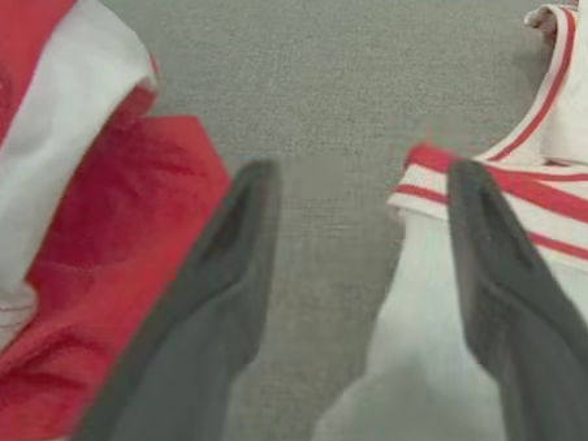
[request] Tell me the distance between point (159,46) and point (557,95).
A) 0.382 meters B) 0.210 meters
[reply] B) 0.210 meters
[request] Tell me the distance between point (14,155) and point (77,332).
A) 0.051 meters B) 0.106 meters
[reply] A) 0.051 meters
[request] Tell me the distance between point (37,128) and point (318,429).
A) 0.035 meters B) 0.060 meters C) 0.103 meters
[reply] C) 0.103 meters
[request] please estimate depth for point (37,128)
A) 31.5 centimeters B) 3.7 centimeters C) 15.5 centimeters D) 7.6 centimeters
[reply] C) 15.5 centimeters
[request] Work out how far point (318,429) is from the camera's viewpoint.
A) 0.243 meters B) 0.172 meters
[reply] B) 0.172 meters
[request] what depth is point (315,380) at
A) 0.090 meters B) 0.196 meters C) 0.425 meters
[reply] B) 0.196 meters
